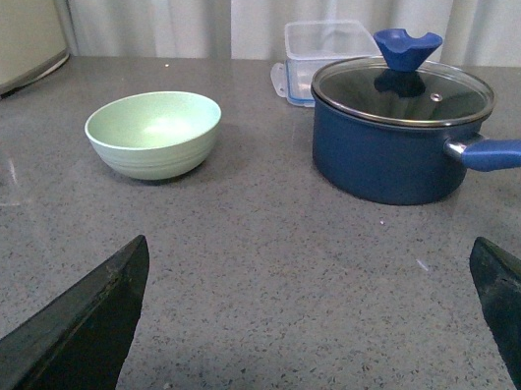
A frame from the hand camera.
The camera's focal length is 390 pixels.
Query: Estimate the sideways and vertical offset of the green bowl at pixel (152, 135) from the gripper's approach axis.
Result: It's 14.2 cm to the left and 13.0 cm down.
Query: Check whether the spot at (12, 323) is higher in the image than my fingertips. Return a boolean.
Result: False.
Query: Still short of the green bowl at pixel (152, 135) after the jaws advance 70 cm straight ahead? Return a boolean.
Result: False
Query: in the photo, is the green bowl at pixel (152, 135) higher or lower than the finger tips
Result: The green bowl at pixel (152, 135) is higher in the photo.
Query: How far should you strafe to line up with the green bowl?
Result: Close to 14.2 cm to the left.
